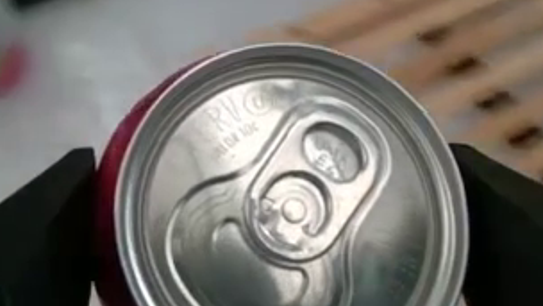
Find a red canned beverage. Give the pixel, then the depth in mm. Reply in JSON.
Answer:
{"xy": [281, 215], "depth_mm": 93}

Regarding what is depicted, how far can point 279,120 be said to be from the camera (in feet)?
0.316

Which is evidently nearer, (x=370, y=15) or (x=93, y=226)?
(x=93, y=226)

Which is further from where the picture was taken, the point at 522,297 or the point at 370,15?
the point at 370,15

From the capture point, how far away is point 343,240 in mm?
94

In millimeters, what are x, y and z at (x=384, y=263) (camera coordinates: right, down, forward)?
(17, 17, 94)

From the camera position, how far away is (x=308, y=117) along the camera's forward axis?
0.319 ft

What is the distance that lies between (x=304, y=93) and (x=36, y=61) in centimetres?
47.7

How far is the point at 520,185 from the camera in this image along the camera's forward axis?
95 millimetres

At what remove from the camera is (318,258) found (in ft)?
0.302

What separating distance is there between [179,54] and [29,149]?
160 millimetres

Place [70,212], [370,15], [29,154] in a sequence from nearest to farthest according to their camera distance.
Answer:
1. [70,212]
2. [370,15]
3. [29,154]

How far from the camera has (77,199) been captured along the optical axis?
0.089 meters

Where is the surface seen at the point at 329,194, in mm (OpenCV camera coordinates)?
(9, 6, 95)

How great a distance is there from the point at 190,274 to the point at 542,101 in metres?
0.313

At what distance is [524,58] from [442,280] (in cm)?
30.4

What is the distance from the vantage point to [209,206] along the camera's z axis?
0.299 feet

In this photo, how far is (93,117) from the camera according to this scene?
19.56 inches
